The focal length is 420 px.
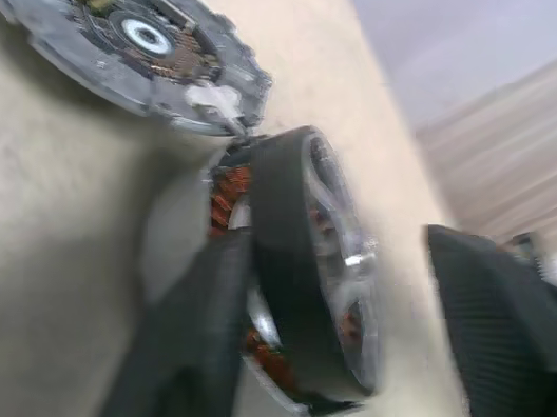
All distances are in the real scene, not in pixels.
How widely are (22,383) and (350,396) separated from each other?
7.5 cm

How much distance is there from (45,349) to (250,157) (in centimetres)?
7.3

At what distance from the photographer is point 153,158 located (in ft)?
0.48

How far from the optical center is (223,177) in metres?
0.13

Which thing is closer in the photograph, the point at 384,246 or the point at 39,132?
the point at 39,132

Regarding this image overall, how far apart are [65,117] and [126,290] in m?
0.05

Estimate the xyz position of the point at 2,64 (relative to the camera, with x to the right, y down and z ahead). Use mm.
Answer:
(-74, -39, 113)

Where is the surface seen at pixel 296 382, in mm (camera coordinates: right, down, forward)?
(5, 43, 102)

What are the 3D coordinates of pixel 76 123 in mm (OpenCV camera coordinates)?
(-60, -25, 124)

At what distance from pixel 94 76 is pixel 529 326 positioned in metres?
0.12

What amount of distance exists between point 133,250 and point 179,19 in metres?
0.10

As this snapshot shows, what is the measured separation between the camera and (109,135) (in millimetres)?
133

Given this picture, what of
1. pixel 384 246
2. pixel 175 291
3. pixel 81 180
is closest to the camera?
pixel 175 291

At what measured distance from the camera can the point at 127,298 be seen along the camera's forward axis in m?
0.11

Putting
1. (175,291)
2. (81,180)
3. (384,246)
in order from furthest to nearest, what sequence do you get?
1. (384,246)
2. (81,180)
3. (175,291)

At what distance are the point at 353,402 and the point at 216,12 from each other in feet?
0.69

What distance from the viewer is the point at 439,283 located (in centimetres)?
9.4

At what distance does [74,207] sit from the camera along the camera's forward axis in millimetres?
112

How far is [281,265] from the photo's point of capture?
10.1 cm

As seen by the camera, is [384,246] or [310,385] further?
[384,246]

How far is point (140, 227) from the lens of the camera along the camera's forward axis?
5.00 inches

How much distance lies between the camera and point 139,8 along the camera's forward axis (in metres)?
0.15
